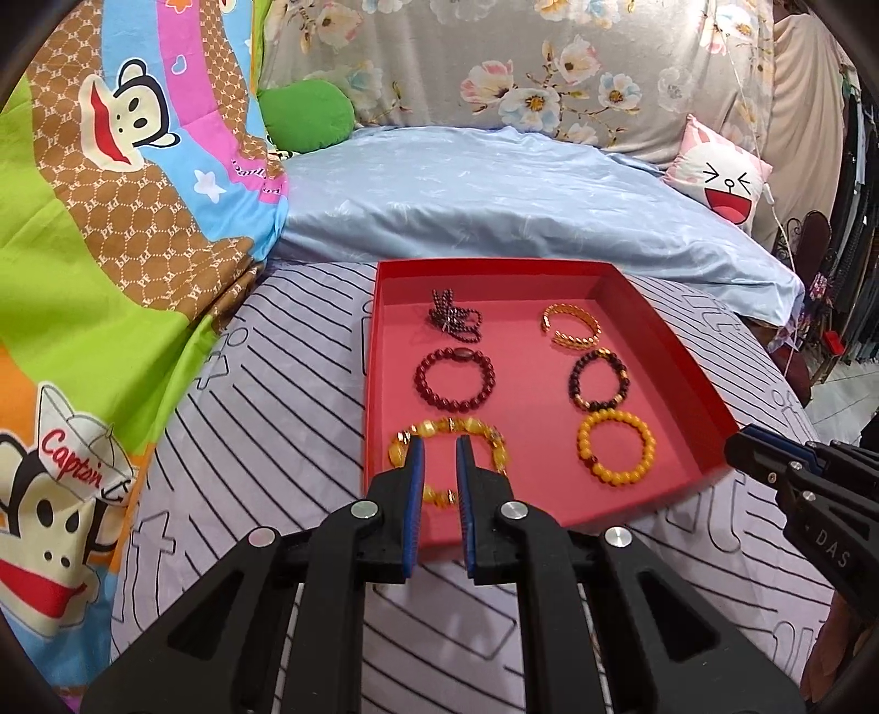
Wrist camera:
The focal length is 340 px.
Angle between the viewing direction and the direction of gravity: 46 degrees
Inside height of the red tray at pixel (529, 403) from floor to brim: 1.7 in
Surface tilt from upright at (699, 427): 3 degrees
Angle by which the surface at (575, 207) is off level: 1 degree
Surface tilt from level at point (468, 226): 83 degrees
